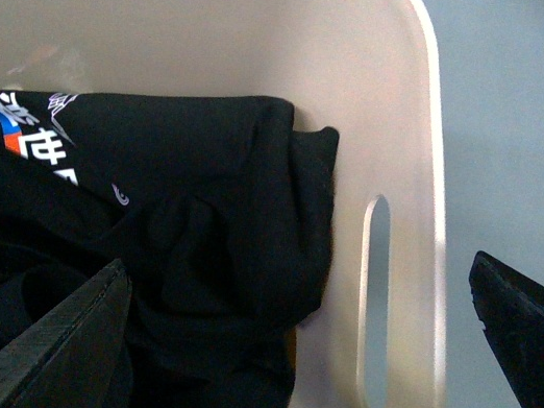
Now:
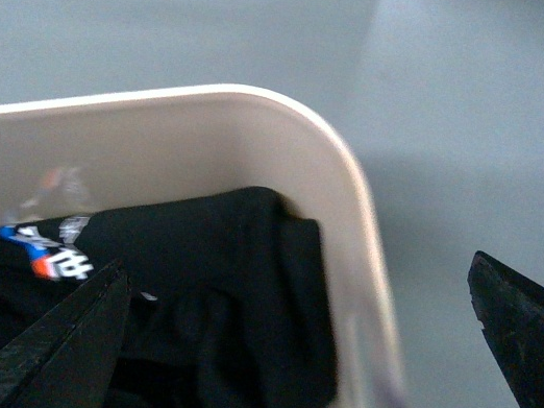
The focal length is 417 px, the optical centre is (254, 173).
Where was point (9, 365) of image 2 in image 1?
on the gripper
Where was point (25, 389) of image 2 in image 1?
on the gripper
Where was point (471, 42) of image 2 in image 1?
[508, 23]
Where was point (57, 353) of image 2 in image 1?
on the gripper
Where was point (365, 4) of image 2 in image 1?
out of view
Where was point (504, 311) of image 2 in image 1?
on the gripper
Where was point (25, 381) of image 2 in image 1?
on the gripper
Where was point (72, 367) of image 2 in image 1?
on the gripper
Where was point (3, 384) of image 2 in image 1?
on the gripper
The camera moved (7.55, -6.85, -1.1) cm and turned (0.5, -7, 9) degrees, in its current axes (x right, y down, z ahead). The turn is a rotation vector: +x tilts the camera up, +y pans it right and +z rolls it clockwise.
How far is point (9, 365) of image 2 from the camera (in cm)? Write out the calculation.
In image 1: it moves with the camera, so can't triangulate
Estimated depth: about 6.7 cm
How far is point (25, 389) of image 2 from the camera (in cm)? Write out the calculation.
In image 1: it moves with the camera, so can't triangulate
Estimated depth: about 6.3 cm
